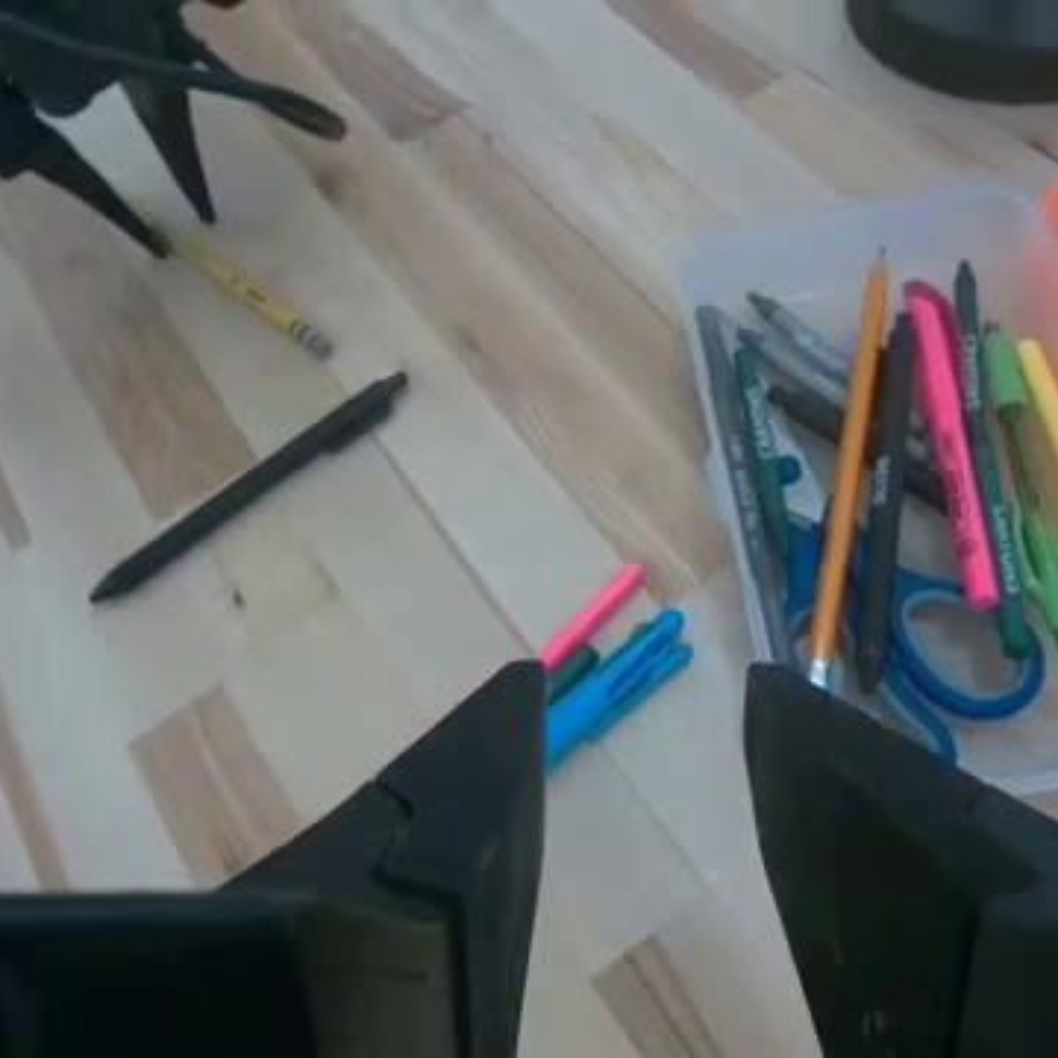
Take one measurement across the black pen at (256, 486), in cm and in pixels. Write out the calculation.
True size ≈ 14.4 cm
Edges: (95, 601), (407, 380)
Size in the image = √((407 − 95)² + (601 − 380)²) = 382 px
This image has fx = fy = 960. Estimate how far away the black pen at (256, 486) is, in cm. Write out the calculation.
Distance = focal length × true size ÷ size in the image = 960 × 14.4 ÷ 382 = 36.2 cm
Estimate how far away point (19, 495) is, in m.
0.383
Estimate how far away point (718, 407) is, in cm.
34.5
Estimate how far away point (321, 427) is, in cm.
37.3
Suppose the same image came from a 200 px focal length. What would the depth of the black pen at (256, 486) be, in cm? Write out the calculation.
Distance = focal length × true size ÷ size in the image = 200 × 14.4 ÷ 382 = 7.5 cm
